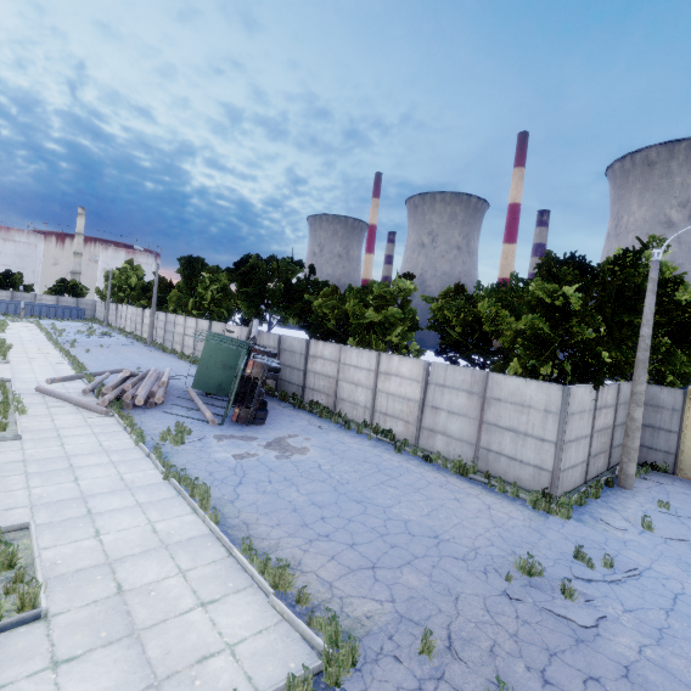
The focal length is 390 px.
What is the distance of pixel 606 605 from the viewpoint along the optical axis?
792 centimetres

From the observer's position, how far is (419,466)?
14.6 meters

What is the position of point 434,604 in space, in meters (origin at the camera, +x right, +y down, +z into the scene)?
(1.66, 4.78, 7.37)

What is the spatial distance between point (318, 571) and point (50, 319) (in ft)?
231

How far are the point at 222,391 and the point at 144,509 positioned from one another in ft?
41.1

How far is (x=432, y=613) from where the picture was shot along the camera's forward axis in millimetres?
7118

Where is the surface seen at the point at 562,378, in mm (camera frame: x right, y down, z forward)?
(8224, 1262, 14784)

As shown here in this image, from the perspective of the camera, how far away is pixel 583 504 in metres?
12.8

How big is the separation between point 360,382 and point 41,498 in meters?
13.0

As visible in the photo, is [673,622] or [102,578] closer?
[102,578]

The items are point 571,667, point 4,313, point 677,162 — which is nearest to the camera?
point 571,667

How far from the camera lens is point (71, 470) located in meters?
11.0

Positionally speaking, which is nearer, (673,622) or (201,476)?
(673,622)

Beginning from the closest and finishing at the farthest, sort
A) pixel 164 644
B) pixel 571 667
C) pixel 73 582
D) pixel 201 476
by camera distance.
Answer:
pixel 164 644 → pixel 571 667 → pixel 73 582 → pixel 201 476

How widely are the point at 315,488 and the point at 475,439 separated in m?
6.70

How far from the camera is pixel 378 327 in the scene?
20.1 m

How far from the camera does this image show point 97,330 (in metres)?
53.1

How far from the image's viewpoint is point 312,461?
45.2ft

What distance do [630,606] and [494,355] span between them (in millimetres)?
10352

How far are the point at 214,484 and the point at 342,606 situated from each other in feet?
18.1

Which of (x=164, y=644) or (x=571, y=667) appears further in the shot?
(x=571, y=667)

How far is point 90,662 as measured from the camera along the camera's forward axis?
545 cm

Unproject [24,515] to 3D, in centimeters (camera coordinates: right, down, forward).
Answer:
(-700, 370, 864)
